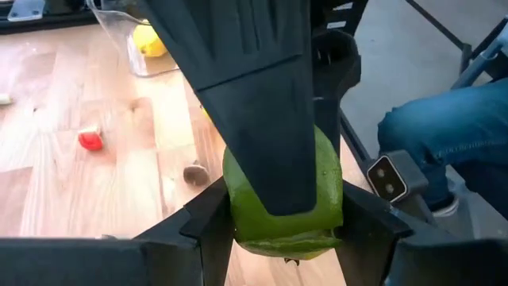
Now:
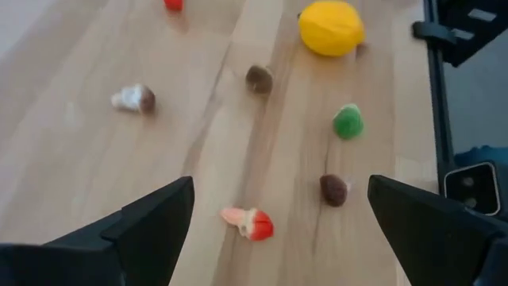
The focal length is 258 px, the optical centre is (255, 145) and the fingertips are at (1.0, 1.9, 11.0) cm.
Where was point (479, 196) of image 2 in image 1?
[392, 182]
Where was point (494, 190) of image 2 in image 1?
[397, 174]
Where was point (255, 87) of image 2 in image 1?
[195, 183]
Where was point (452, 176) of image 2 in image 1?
[371, 171]
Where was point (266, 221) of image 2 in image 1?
out of view
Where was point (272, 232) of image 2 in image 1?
out of view
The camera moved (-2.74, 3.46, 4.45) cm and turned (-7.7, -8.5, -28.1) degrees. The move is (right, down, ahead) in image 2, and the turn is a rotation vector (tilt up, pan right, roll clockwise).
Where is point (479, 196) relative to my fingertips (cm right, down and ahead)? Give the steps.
Same point in image 1: (392, 182)
Lens distortion: small
Without the rotation = (392, 182) rotated by (7.7, 8.5, 28.1) degrees = (411, 223)
Disparity in x = 411 - 479 = -68 px
Pixels from centre = 411 - 255 = 156 px
Depth = (focal length × move right - pixels from centre × move ahead) / disparity = (258 × (-2.74) - 156 × 4.45) / (-68) = (-706.92 - 694.2) / (-68) = -1401.12 / (-68) = 20.6 cm
Right of the camera ≈ 18.1 cm
Down from the camera ≈ 4.1 cm
Offset = (right, down, depth) - fingertips = (18.1, 4.1, 20.6) - (1.0, 1.9, 11.0) = (17.1, 2.2, 9.6) cm
Between the fingers? no
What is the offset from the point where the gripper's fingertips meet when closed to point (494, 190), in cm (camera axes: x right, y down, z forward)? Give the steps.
Same point in image 1: (397, 174)
Lens distortion: small
Without the rotation = (397, 174) rotated by (7.7, 8.5, 28.1) degrees = (420, 219)
Disparity in x = 420 - 494 = -74 px
Pixels from centre = 420 - 255 = 165 px
Depth = (focal length × move right - pixels from centre × move ahead) / disparity = (258 × (-2.74) - 165 × 4.45) / (-74) = (-706.92 - 734.25) / (-74) = -1441.17 / (-74) = 19.5 cm
Right of the camera ≈ 18.3 cm
Down from the camera ≈ 3.4 cm
Offset = (right, down, depth) - fingertips = (18.3, 3.4, 19.5) - (1.0, 1.9, 11.0) = (17.3, 1.5, 8.5) cm
Between the fingers? no
